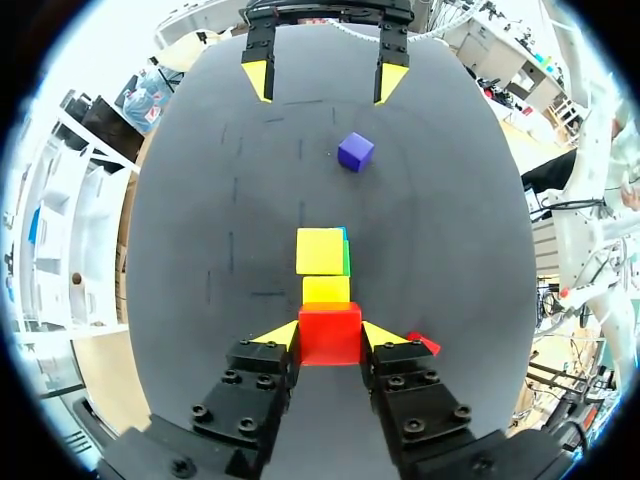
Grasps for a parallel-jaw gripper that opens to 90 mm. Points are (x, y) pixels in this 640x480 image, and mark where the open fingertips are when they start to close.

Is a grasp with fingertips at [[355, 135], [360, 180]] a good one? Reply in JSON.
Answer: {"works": true}

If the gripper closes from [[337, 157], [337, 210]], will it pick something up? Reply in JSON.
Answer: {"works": false, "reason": "finger_hits_object"}

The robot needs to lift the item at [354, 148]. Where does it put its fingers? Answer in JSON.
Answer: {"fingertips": [[336, 144], [372, 169]]}

